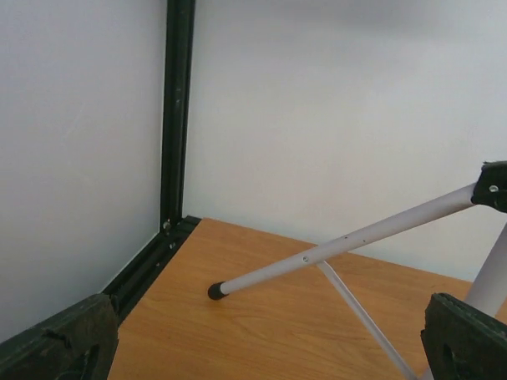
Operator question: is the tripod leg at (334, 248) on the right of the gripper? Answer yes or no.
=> yes
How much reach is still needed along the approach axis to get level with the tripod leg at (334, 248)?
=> 6.1 in
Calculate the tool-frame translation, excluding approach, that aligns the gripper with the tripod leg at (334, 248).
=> 2.1 in to the right, 3.2 in down
